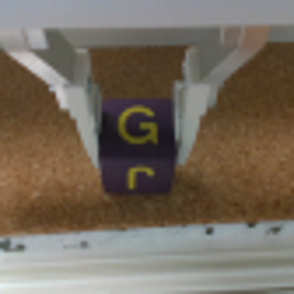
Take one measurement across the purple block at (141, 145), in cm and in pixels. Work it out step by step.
Physical size ≈ 3.5 cm
Endpoints: (99, 145), (173, 145)
Size in pixels = 173 − 99 = 74 px
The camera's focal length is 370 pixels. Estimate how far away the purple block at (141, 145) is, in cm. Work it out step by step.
Distance = focal length × physical size / size in pixels = 370 × 3.5 / 74 = 17.5 cm
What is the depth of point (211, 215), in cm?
18.6
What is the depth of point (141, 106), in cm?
18.2
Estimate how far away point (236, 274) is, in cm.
16.5
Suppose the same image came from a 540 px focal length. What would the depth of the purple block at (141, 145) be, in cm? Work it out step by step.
Distance = focal length × physical size / size in pixels = 540 × 3.5 / 74 = 25.5 cm
